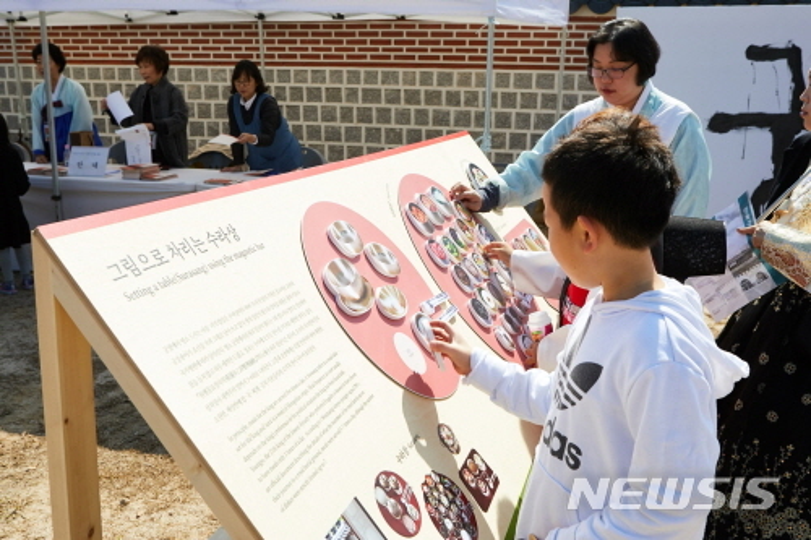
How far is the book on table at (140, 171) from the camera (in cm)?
605.5
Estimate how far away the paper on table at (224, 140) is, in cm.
608.8
